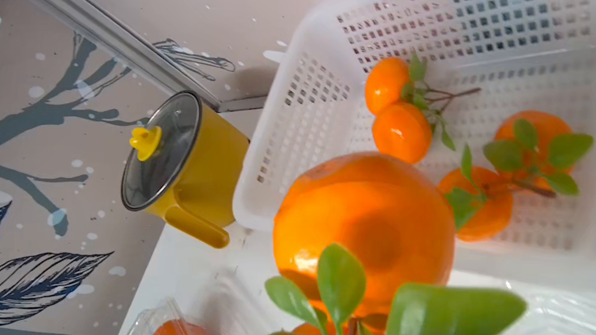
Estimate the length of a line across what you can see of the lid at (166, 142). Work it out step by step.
True size: about 16.8 cm
Edges: (128, 208), (195, 94)
Apparent size = sqrt((195 - 128)^2 + (208 - 94)^2) = 132 px
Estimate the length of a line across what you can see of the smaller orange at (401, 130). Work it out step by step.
True size: about 5.9 cm
Edges: (375, 120), (431, 141)
Apparent size = sqrt((431 - 375)^2 + (141 - 120)^2) = 60 px
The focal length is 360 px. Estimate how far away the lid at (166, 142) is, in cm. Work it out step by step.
Depth = focal length * true size / apparent size = 360 * 16.8 / 132 = 45.8 cm
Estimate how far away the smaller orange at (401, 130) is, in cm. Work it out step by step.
Depth = focal length * true size / apparent size = 360 * 5.9 / 60 = 35.4 cm
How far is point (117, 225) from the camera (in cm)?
66.4
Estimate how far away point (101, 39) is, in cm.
60.6
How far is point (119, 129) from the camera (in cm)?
65.3
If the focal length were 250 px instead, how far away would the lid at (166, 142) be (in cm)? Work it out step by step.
Depth = focal length * true size / apparent size = 250 * 16.8 / 132 = 31.8 cm
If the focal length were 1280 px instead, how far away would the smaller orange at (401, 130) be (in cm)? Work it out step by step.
Depth = focal length * true size / apparent size = 1280 * 5.9 / 60 = 125.9 cm
